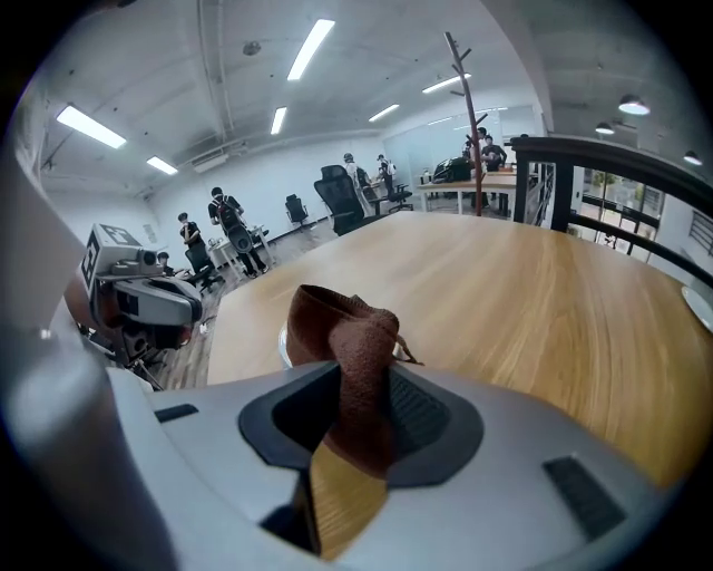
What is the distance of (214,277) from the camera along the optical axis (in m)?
3.06

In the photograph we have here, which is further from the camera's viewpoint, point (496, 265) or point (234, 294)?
point (234, 294)

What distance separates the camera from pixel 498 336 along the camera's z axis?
15.8 centimetres

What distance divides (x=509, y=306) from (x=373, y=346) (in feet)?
0.70

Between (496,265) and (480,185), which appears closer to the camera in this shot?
(496,265)

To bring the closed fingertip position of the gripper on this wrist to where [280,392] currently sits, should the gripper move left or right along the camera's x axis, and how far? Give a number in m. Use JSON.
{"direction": "left", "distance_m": 0.028}

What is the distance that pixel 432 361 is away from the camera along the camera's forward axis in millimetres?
161

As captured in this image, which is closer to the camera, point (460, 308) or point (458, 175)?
point (460, 308)

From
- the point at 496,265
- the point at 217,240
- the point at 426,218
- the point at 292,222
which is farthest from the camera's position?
the point at 292,222

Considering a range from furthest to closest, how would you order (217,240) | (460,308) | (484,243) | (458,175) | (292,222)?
(292,222) > (217,240) > (458,175) > (484,243) > (460,308)

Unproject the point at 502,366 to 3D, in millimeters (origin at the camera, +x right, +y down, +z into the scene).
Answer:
(145, 89, 130)

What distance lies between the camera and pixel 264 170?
12.682 feet

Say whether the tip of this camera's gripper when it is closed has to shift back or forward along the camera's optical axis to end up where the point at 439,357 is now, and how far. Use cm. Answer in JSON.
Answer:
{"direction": "forward", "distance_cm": 5.6}

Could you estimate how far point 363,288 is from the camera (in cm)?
30.3

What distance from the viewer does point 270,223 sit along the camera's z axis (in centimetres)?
447.5

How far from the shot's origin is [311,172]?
449.4 cm

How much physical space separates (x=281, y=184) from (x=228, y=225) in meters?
3.06

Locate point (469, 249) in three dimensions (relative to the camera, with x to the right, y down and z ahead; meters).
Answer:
(0.236, -0.068, 0.327)

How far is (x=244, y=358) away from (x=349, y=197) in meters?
1.85

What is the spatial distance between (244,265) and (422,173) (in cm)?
563.3

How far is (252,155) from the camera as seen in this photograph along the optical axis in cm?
353.3

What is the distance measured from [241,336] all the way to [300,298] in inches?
9.68

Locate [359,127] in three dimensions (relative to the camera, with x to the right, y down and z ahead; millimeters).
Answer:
(-99, -5181, 4502)

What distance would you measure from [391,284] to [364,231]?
0.37 m

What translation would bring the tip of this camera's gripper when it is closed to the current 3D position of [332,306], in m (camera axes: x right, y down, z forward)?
(-0.015, -0.033, 0.017)

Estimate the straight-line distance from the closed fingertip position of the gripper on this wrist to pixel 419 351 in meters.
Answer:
0.10

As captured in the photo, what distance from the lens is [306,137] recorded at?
13.078ft
